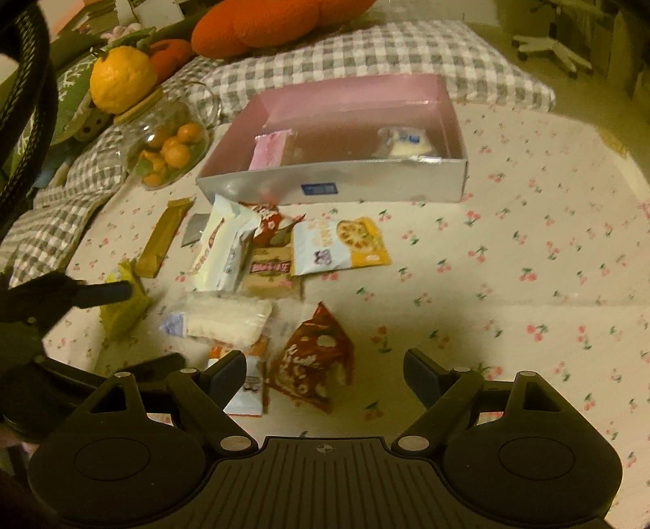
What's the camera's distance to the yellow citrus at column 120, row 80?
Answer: 24.5cm
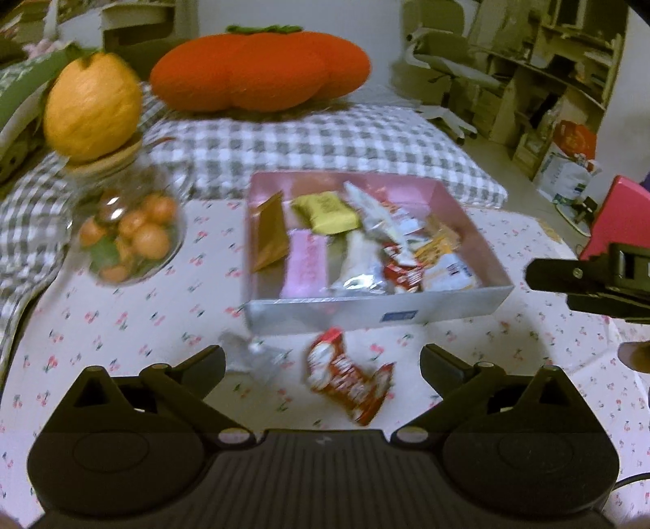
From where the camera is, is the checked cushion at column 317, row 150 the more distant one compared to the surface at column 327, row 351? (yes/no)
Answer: yes
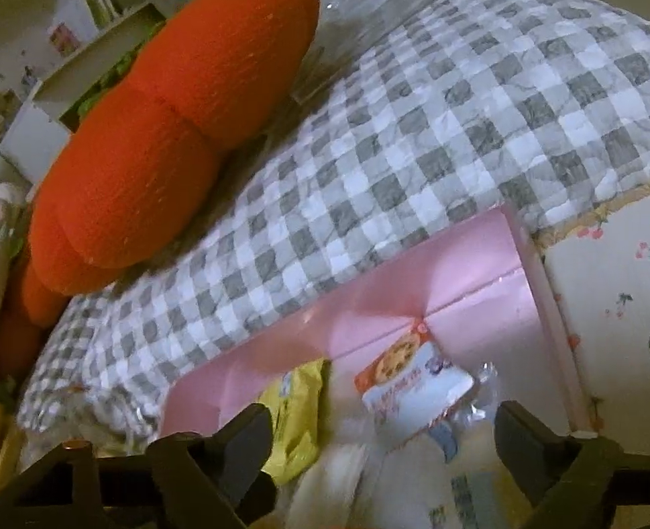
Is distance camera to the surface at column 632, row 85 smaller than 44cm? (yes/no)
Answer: yes
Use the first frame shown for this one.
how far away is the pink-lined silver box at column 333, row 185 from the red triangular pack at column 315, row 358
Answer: 15.4cm
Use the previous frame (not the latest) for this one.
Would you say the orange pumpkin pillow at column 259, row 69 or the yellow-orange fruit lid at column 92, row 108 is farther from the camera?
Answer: the orange pumpkin pillow
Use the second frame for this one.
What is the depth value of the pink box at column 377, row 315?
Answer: 24.6cm
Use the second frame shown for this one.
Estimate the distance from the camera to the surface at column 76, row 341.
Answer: 20.9cm
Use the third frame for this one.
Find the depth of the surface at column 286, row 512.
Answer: 22.9cm
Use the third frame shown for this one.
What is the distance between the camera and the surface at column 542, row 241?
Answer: 24.6cm
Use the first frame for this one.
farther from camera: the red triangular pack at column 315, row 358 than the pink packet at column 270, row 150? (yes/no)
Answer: no
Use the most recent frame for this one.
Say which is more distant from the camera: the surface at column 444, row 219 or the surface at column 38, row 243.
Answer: the surface at column 38, row 243
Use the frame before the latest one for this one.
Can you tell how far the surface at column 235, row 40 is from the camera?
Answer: 31.7cm
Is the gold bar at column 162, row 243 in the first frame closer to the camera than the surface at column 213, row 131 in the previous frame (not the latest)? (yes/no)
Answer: yes
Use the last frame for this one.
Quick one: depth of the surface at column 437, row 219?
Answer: 26.4cm
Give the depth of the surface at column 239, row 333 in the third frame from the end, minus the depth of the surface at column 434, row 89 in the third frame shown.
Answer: -7.4cm
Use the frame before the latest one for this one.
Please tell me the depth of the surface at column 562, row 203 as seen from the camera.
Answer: 129.4cm
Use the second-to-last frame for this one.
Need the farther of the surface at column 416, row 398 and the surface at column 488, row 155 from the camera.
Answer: the surface at column 488, row 155
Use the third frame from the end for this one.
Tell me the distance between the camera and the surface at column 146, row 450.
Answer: 4.8cm
